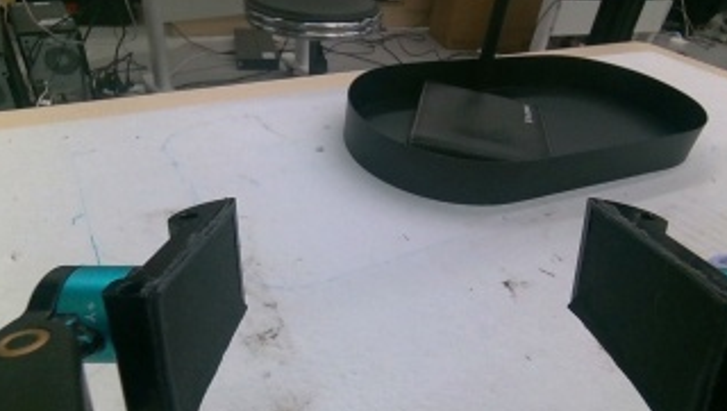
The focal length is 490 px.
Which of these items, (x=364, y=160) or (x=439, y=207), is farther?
(x=364, y=160)

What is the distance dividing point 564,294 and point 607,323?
0.155 m

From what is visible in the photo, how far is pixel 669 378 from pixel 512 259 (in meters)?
0.182

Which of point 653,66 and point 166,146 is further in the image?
point 653,66

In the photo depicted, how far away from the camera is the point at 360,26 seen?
111.3cm

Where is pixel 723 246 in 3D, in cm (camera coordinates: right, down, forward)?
(21.3, 2.4, 28.8)

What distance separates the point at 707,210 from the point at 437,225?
19.0cm

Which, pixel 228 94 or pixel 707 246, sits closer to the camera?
pixel 707 246

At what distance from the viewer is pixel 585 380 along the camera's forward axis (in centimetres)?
19.9

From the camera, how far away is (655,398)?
0.081 m

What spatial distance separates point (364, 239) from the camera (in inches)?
10.23

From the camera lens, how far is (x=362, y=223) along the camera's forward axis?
0.271m

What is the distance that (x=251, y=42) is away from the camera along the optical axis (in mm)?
2211

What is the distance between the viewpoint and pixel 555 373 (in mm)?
200

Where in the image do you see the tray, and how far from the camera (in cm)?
(521, 187), 29.7 cm

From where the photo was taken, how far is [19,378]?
56 mm

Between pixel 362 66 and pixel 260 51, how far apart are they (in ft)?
1.540

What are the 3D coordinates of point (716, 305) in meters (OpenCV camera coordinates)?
(0.050, 0.014, 0.069)
